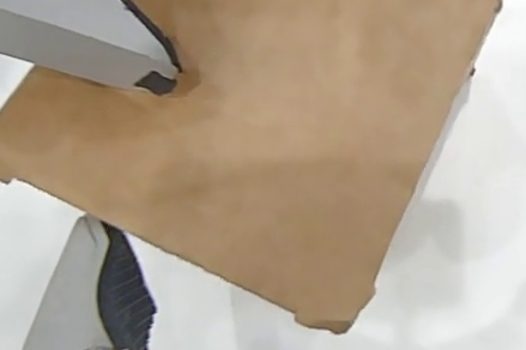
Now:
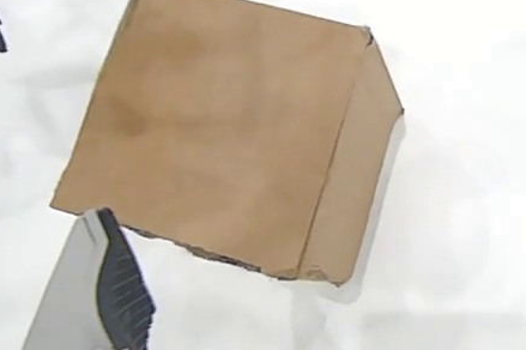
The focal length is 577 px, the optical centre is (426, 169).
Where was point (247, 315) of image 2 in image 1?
hidden
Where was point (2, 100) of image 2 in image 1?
out of view
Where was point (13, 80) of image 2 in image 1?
out of view
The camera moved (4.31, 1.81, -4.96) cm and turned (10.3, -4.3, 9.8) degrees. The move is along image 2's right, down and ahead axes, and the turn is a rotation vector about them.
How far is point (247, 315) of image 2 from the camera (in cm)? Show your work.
In image 1: hidden, so can't triangulate
Estimated depth ≈ 24.7 cm
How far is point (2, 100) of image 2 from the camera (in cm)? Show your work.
In image 1: out of view, so can't triangulate
Estimated depth ≈ 27.6 cm
